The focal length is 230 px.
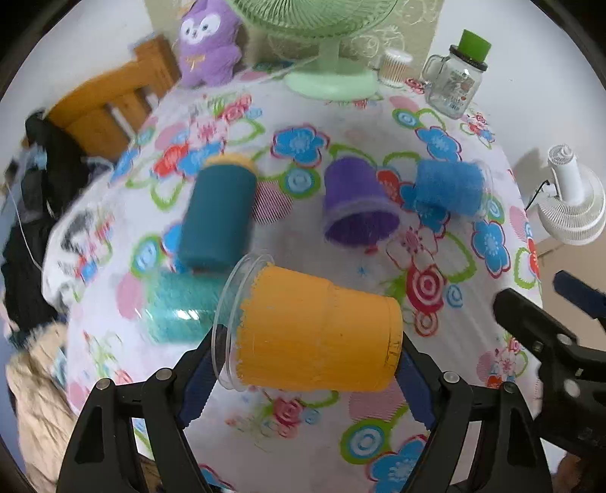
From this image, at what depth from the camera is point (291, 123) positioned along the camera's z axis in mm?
290

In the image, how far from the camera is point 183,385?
0.215ft

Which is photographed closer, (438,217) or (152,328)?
(152,328)

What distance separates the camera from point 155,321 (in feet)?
0.487

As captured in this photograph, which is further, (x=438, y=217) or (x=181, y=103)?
(x=181, y=103)

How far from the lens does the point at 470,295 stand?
8.51 inches

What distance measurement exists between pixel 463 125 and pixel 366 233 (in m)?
0.342

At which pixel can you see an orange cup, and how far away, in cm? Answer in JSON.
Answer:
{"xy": [316, 334], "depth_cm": 9.0}

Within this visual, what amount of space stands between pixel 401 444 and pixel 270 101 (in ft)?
1.630

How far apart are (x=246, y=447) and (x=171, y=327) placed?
0.468 feet

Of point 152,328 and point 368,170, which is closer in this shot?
point 152,328

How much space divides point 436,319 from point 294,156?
0.251m

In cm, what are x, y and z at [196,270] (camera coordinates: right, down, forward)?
(-11.4, 0.7, 22.5)

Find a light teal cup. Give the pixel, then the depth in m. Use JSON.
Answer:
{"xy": [182, 307], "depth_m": 0.156}

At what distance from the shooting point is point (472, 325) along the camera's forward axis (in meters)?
0.206

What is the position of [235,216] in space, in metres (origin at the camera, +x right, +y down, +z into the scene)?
(-0.062, -0.043, 0.198)

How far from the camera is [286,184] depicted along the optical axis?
256 mm

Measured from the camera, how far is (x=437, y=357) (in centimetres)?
19.8

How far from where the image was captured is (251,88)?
32.4cm
